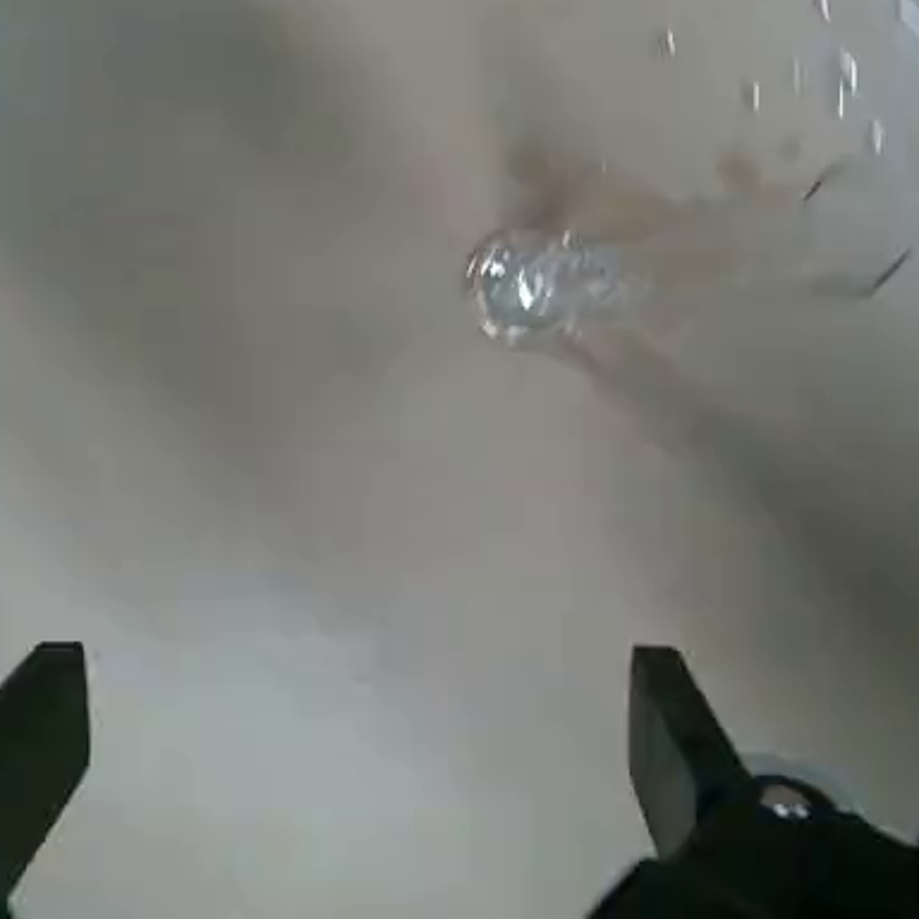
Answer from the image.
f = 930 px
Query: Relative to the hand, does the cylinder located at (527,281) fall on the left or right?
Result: Right.
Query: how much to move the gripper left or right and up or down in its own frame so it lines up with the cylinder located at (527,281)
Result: 5.8 centimetres right; 5.0 centimetres up.
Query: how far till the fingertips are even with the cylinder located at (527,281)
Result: About 30.6 centimetres.
